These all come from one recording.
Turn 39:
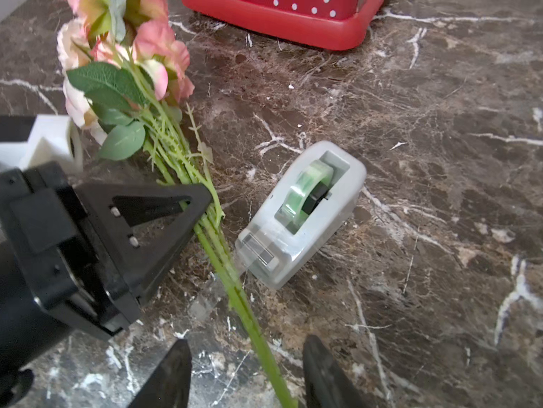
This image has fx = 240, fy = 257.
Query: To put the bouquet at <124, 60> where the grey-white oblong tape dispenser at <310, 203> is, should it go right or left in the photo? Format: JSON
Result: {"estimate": "right"}
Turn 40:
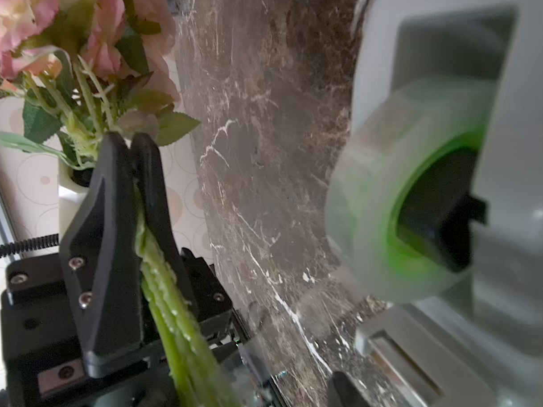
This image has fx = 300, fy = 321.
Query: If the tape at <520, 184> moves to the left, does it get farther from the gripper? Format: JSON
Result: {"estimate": false}
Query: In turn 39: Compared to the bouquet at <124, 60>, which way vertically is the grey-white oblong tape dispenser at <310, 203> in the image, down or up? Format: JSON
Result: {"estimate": "down"}
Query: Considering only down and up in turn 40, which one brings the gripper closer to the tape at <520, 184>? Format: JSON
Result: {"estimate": "up"}
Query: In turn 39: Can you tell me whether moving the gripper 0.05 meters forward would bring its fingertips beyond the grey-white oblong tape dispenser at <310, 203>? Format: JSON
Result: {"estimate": false}
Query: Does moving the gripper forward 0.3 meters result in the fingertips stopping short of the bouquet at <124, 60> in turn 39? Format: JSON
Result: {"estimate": false}
